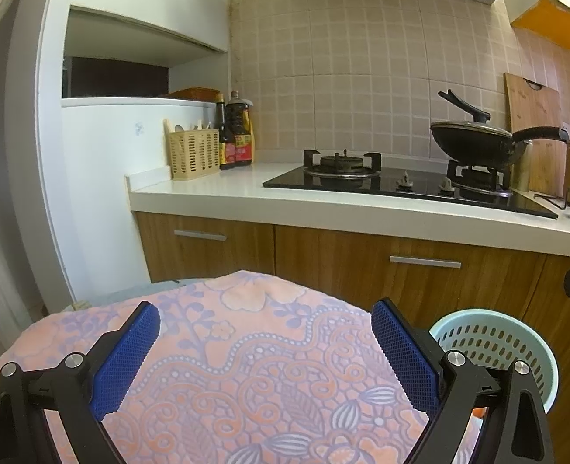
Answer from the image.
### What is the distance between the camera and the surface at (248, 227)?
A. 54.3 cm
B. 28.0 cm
A

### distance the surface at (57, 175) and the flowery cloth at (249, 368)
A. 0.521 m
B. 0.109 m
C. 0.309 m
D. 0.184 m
A

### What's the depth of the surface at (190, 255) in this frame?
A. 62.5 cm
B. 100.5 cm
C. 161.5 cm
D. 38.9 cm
A

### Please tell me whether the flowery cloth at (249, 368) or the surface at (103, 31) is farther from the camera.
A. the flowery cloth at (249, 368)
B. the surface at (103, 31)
B

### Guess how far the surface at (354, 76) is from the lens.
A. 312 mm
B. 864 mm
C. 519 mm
B

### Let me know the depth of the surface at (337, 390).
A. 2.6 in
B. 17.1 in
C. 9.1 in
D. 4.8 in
C

